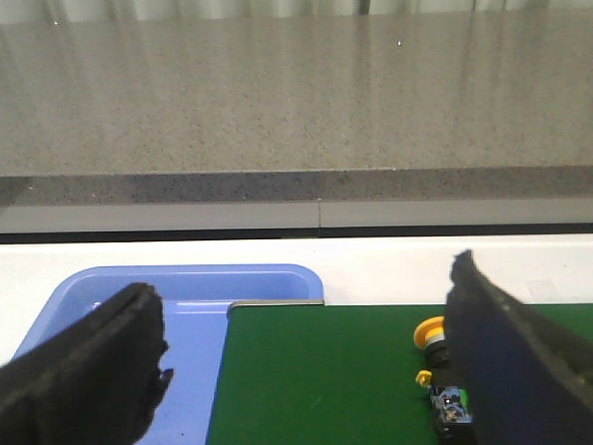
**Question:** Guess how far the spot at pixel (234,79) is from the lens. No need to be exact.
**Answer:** 73 centimeters

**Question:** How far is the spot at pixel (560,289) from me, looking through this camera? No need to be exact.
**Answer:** 50 centimeters

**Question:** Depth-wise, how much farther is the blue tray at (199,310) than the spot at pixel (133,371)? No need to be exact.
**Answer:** 39 centimeters

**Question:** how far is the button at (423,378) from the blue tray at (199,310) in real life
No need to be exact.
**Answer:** 23 centimeters

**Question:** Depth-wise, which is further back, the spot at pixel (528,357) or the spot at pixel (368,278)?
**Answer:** The spot at pixel (368,278)

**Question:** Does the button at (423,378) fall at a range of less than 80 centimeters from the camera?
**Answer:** Yes

